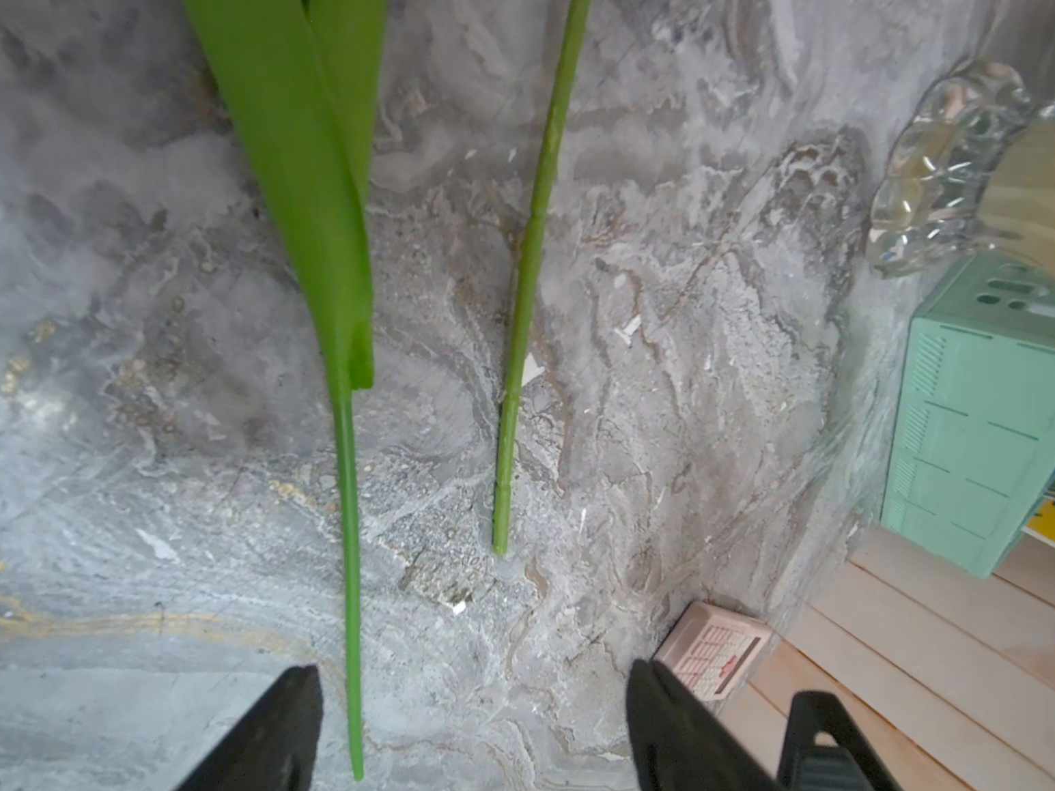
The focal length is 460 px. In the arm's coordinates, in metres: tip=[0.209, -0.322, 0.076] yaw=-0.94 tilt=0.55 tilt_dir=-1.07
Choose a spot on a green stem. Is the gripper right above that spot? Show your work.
Green stem: pixel (574, 32)
Spot straight below the gripper: (367, 497)
Error right in the image ≈ 0.066 m
Error up in the image ≈ 0.110 m
Image right, in the arm's axes = (cos(yaw), sin(yaw)) = (cos(-0.94), sin(-0.94)) = (0.590, -0.808)
Image up, in the arm's axes = (-sin(yaw), cos(yaw)) = (0.808, 0.590)
Move = error right × image right + error up × image up = 0.066 × (0.590, -0.808) + 0.110 × (0.808, 0.590) = (0.128, 0.012) m
Goal = tip + move = (0.209, -0.322) + (0.128, 0.012) = (0.337, -0.310) m
Distance to move = √(0.128² + 0.012²) = 0.129 m
Lined up (within 0.02 m)? 0.129 ≥ 0.02, so no
